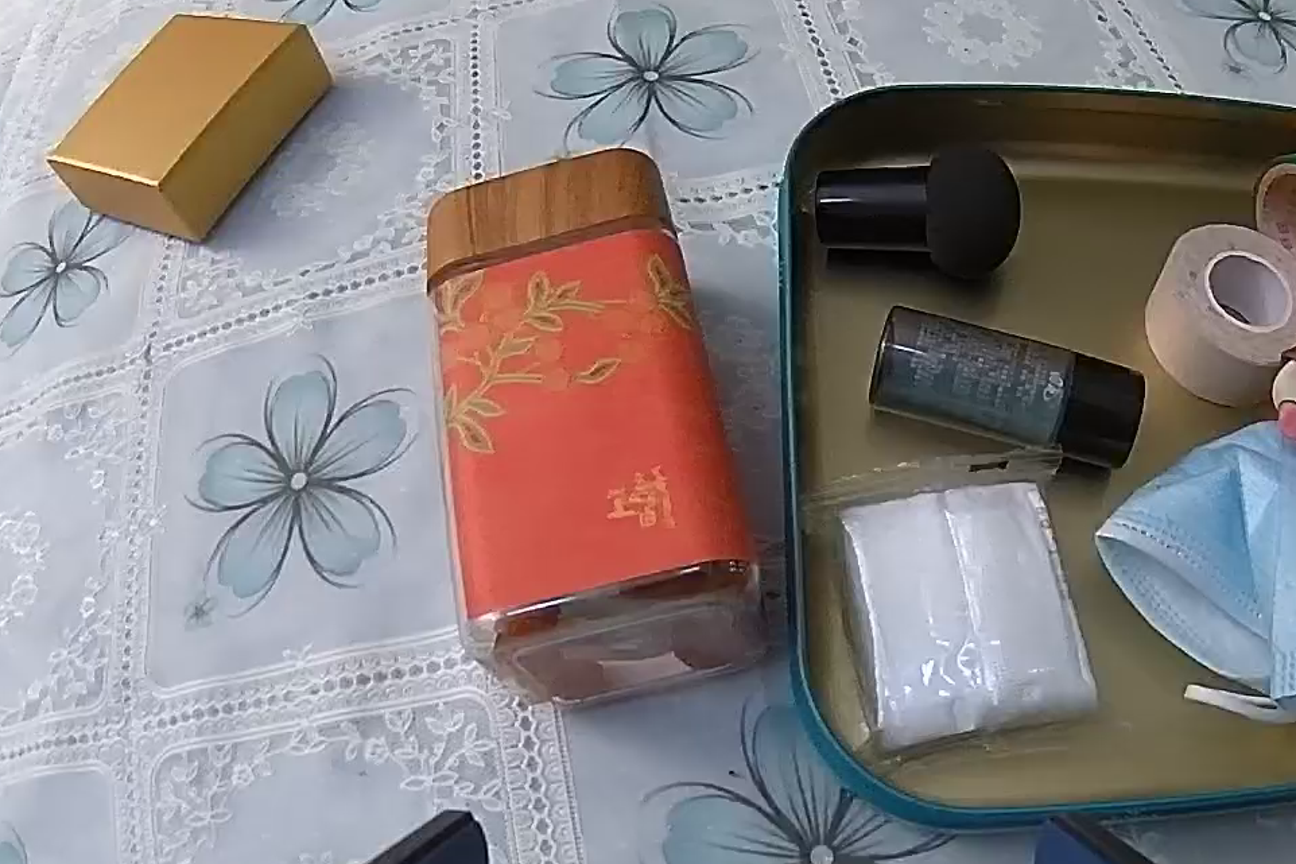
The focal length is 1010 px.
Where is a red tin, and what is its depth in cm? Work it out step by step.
Pixel: (585, 426)
Opposite edges: (445, 461), (719, 397)
Apparent span = sqrt((719 - 445)**2 + (461 - 397)**2) = 281 px
True span ~ 6.1 cm
Depth = focal length * true span / apparent span = 1010 * 6.1 / 281 = 21.9 cm
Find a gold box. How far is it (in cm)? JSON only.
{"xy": [194, 116], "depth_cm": 29.8}
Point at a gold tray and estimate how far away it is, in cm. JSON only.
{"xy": [1151, 157], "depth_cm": 29.5}
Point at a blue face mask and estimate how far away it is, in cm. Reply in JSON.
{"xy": [1272, 561], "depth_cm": 22.4}
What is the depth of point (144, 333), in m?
0.308
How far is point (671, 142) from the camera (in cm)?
31.9
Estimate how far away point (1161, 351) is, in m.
0.276
